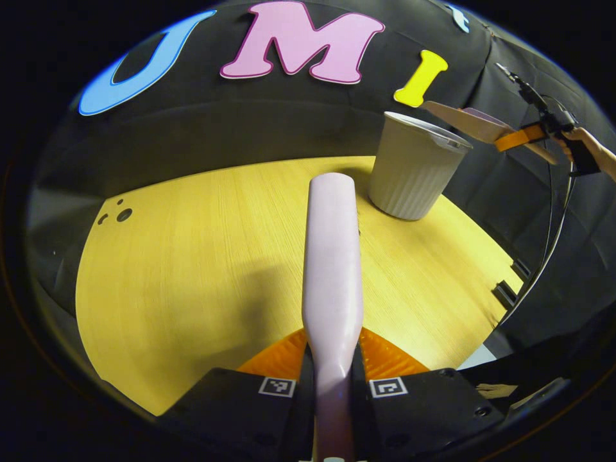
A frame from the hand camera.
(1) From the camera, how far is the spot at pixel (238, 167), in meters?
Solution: approximately 0.625 m
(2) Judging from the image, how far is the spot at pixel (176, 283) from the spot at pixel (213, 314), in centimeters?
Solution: approximately 10.1 cm
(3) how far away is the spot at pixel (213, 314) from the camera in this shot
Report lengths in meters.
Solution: approximately 0.276 m
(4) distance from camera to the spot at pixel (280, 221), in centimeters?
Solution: approximately 45.4 cm
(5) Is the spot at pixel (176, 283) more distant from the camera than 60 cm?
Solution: no
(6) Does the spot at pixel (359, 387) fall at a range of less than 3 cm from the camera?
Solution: no
